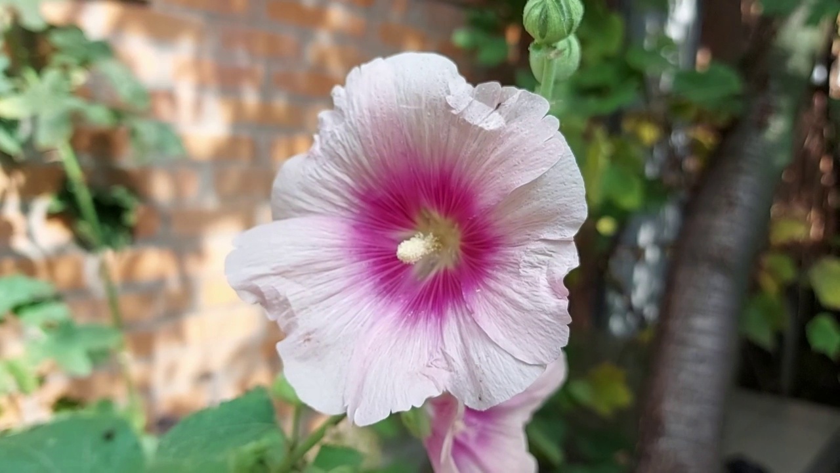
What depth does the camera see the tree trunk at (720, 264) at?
Approx. 110.5 cm
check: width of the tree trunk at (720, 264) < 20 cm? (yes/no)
Yes
